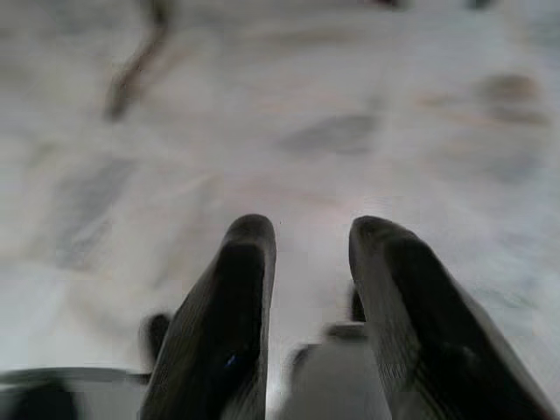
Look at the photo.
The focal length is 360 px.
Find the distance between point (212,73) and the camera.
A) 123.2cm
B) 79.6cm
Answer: B)
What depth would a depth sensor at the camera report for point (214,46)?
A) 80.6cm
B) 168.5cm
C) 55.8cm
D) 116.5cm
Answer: A)
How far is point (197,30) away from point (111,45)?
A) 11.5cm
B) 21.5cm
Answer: B)
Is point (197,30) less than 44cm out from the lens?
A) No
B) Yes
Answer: A)
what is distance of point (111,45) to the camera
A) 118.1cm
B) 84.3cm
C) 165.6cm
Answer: B)
